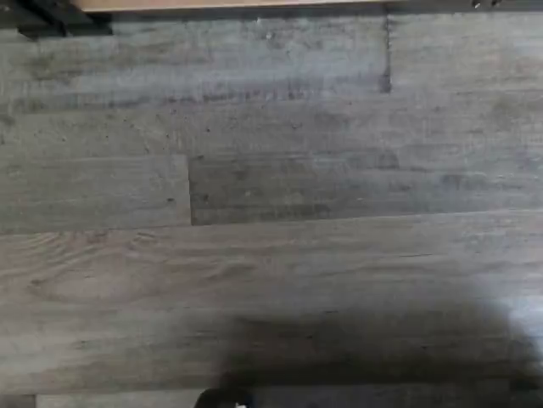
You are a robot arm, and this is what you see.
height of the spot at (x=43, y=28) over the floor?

2.2 centimetres

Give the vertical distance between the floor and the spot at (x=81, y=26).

2.0 centimetres

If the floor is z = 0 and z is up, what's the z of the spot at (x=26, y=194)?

0.0 centimetres

